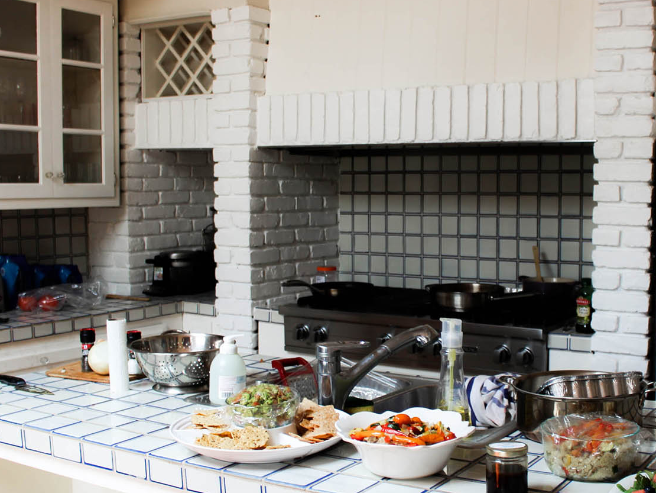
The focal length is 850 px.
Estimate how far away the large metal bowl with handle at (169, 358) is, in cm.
243.0
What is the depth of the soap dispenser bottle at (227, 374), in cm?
219.1
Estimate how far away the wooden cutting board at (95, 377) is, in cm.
264.1
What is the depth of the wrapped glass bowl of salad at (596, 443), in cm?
170.4
